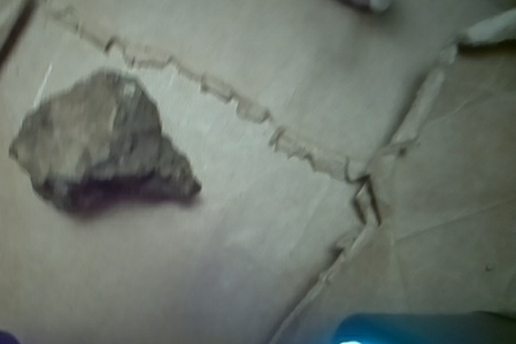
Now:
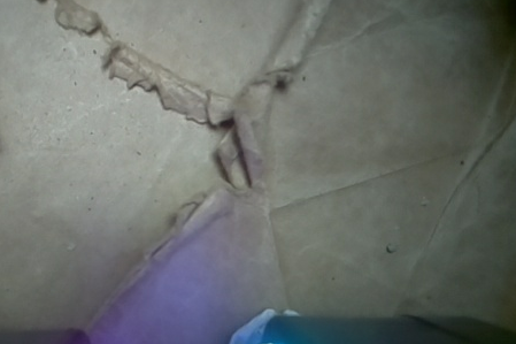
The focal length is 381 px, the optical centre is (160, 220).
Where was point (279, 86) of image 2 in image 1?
[401, 153]
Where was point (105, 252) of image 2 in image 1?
[273, 272]
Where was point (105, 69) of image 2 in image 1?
[271, 145]
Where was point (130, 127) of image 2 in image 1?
[290, 183]
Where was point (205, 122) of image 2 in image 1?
[344, 178]
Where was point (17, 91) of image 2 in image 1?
[212, 162]
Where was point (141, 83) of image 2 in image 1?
[298, 153]
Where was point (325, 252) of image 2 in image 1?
[437, 271]
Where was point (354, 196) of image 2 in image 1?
[459, 228]
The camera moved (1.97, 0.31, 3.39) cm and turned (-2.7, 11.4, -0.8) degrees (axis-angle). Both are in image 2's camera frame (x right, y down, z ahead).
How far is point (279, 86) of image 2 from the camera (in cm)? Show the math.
Match in image 1: (401, 153)
Lens distortion: too large to triangulate
Estimated depth ≈ 7.1 cm
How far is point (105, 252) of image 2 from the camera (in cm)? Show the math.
Match in image 1: (273, 272)
Lens distortion: small
With the camera's turn undone = (273, 272) rotated by (2.7, -11.4, 0.8) degrees = (193, 253)
Parallax in x = 193 - 105 = 88 px
Pixels from centre = 193 - 160 = 33 px
Depth = (focal length × move right - pixels from centre × move ahead) / parallax = (381 × 1.97 - 33 × 3.39) / 88 = (750.57 - 111.87) / 88 = 638.7 / 88 = 7.3 cm
